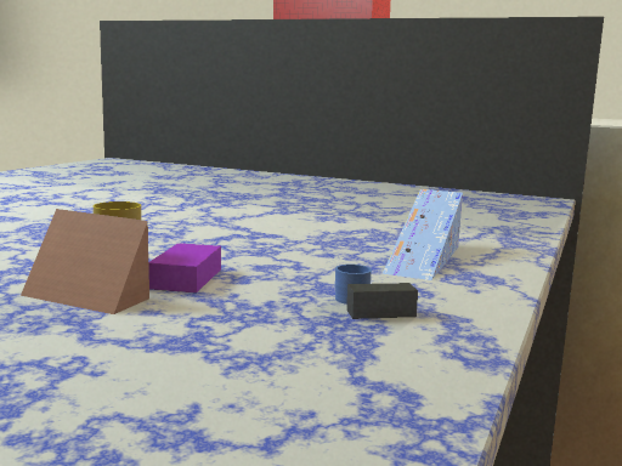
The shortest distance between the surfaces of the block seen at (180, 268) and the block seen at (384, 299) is 133 mm.
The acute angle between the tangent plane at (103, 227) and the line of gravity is 34 deg.
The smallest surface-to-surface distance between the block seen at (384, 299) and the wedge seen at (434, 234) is 93 mm.
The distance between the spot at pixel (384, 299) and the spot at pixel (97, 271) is 234 mm.
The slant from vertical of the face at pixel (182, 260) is 88 deg.
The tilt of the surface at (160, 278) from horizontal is 90 deg.
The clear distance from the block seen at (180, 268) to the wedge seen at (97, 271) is 20 mm.
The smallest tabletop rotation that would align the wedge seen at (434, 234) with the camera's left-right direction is 68 deg.
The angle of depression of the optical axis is 13 deg.
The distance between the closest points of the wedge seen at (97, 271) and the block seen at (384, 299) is 166 mm.
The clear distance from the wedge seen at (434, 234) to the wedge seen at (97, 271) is 229 mm.
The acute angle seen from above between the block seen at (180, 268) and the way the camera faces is 8 deg.
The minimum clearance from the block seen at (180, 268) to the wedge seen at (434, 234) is 159 mm.
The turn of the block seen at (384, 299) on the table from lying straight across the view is 10 deg.
